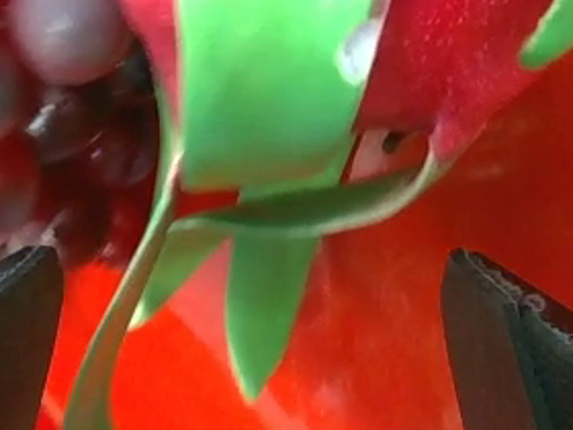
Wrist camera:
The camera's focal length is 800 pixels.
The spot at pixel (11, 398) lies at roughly 12.4 cm from the camera.
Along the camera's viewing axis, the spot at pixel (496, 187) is 15.5 cm out.
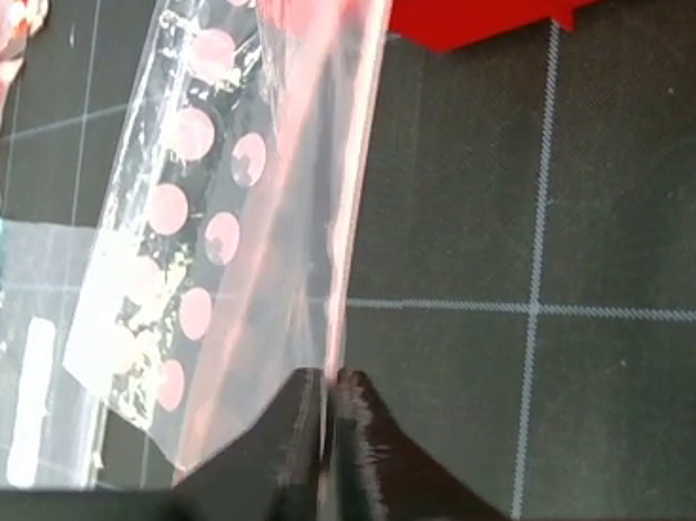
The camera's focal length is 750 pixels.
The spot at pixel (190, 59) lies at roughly 39.3 cm from the camera.
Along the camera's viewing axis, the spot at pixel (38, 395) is 45.9 cm out.
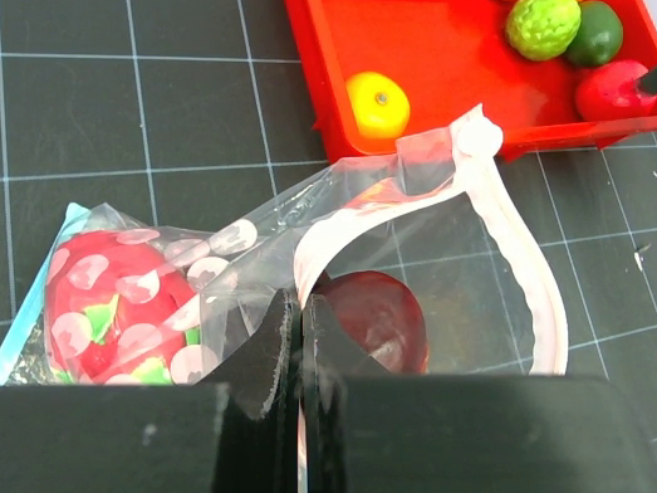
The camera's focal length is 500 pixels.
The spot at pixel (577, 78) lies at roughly 61.8 cm from the camera.
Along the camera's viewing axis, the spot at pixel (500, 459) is 3.2 cm out.
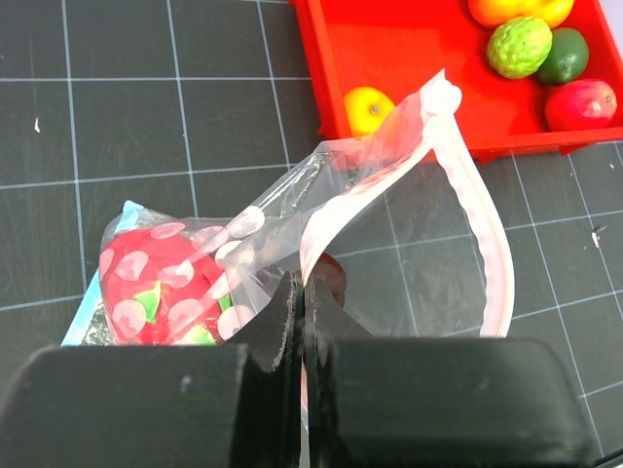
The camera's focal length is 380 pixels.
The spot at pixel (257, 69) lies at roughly 43.8 cm from the camera.
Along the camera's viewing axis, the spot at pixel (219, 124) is 41.0 cm out.
